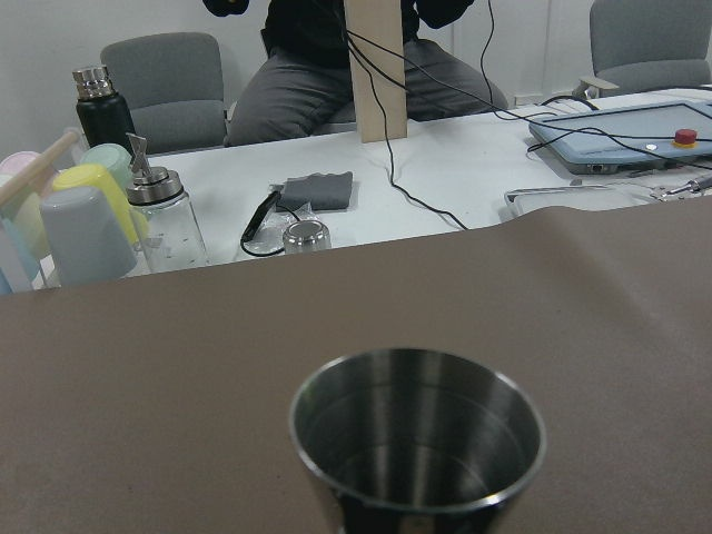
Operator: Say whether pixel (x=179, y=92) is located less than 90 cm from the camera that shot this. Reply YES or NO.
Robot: NO
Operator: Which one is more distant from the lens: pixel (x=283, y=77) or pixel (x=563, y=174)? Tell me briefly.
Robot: When pixel (x=283, y=77) and pixel (x=563, y=174) are compared by camera distance, the farther is pixel (x=283, y=77).
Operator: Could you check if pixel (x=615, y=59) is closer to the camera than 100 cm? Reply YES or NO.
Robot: NO
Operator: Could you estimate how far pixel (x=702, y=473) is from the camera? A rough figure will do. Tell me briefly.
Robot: Pixel (x=702, y=473) is at a depth of 25 cm.
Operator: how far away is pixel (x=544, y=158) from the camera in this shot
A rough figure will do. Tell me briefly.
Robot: Pixel (x=544, y=158) has a depth from the camera of 87 cm.
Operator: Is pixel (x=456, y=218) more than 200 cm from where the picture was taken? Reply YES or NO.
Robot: NO
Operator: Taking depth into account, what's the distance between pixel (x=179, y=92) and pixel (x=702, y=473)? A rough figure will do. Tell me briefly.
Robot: The straight-line distance between pixel (x=179, y=92) and pixel (x=702, y=473) is 210 cm.
